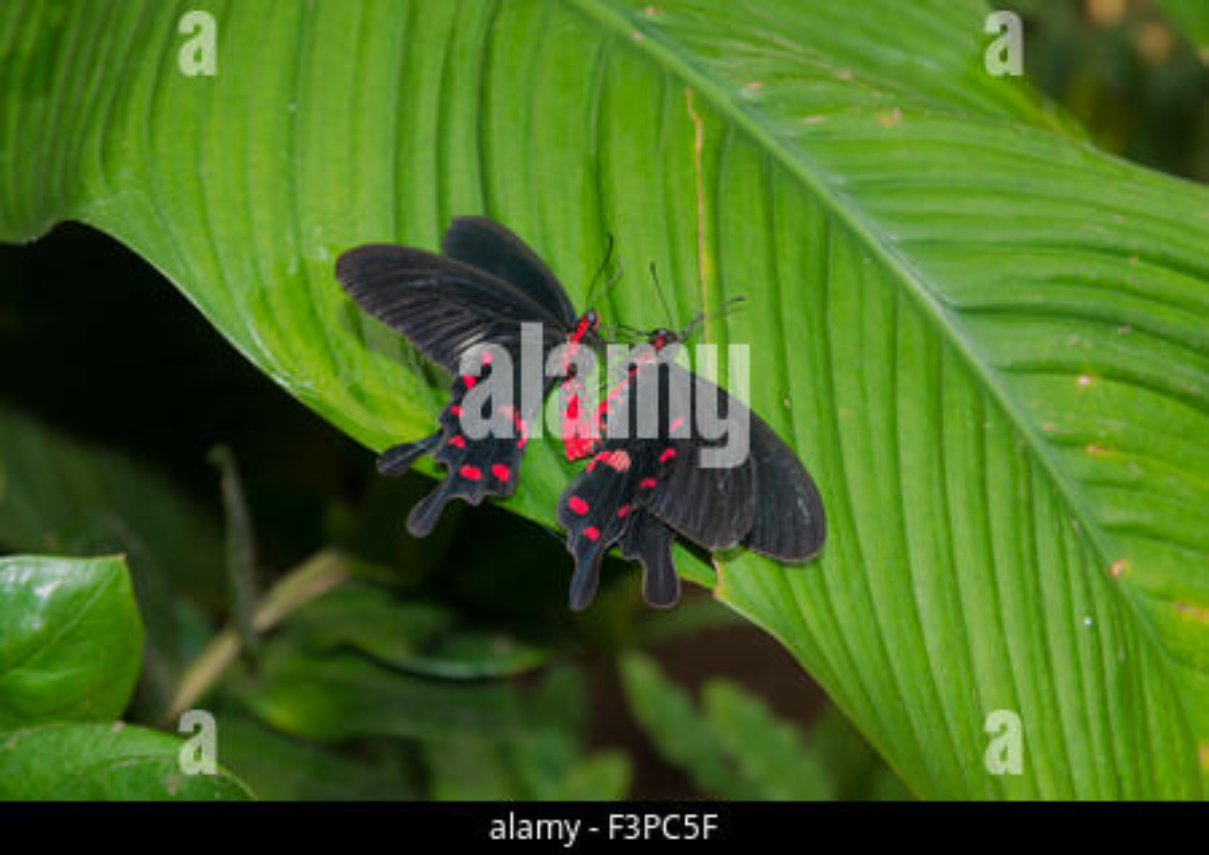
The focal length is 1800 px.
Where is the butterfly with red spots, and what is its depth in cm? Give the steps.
Location: (460, 326)
Endpoints: (458, 219), (476, 504)
Size in pixels = sqrt((476 - 458)^2 + (504 - 219)^2) = 286 px
Physical size: about 6.3 cm
Depth = focal length * physical size / size in pixels = 1800 * 6.3 / 286 = 39.7 cm
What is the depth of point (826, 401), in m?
0.401
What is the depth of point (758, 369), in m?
0.402
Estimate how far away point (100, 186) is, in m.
0.396
